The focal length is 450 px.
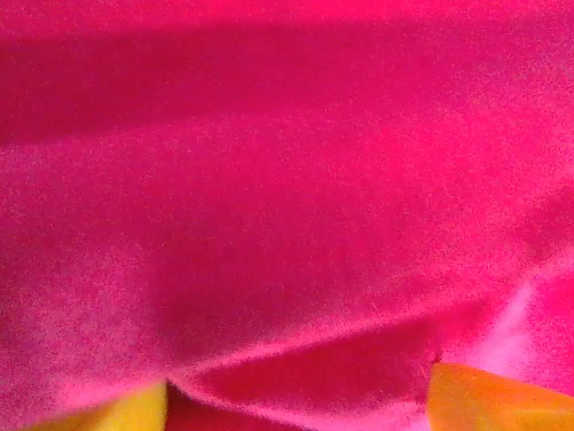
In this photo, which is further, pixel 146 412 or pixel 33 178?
pixel 146 412

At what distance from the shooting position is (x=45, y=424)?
64 millimetres

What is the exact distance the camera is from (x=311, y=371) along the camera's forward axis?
0.09 metres

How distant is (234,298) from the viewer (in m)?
0.07

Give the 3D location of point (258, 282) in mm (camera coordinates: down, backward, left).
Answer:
(11, -71, 4)

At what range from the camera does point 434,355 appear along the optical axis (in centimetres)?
9.1

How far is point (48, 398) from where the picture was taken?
0.06 m

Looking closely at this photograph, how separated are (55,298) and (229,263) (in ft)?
0.08

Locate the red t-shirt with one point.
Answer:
(284, 172)

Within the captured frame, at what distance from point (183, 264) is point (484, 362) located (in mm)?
72

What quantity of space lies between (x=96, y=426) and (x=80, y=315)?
0.057 feet

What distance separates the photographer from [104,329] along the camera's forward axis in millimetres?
65

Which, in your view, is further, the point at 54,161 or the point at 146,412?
the point at 146,412

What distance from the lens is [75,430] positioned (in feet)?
0.21

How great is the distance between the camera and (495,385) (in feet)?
0.25

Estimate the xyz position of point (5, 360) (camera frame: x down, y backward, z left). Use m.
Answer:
(0.020, -0.060, 0.038)
